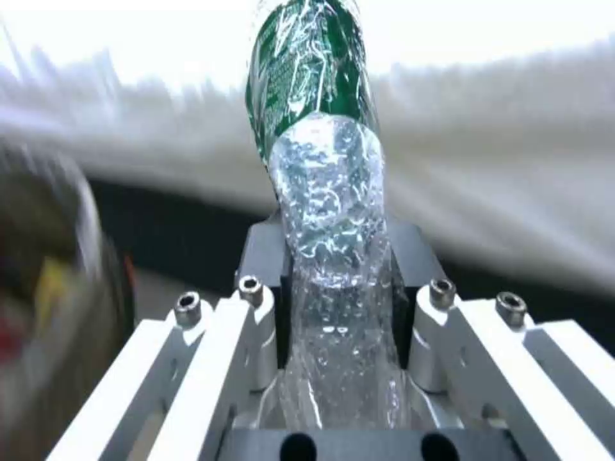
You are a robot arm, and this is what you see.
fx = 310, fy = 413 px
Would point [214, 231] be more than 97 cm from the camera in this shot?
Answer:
No.
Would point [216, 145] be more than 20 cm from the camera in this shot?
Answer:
Yes.
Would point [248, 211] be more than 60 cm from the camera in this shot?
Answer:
No.
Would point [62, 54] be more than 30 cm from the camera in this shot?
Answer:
Yes.
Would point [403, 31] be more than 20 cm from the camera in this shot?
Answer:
Yes.
